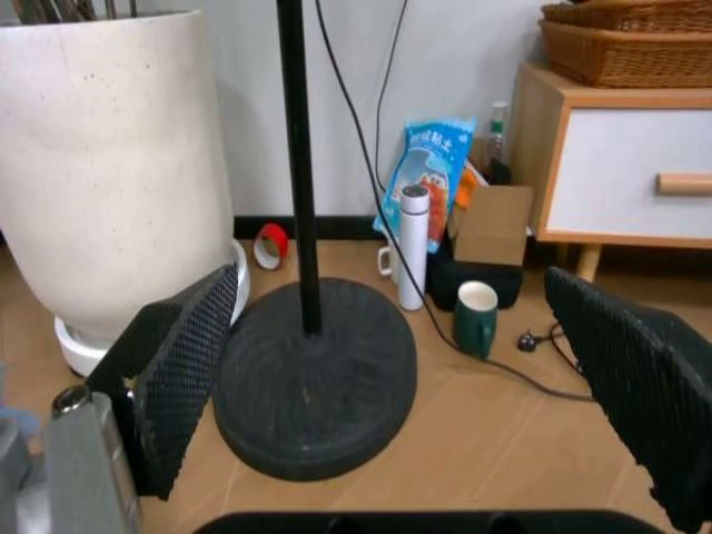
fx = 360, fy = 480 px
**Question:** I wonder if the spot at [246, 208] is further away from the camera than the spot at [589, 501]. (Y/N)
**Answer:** Y

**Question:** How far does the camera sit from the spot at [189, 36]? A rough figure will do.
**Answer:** 57 cm

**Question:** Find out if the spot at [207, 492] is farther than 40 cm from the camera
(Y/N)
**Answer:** Y

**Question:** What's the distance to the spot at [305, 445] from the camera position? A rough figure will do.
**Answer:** 58 cm

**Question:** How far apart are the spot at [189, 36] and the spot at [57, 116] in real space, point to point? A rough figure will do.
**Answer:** 21 cm

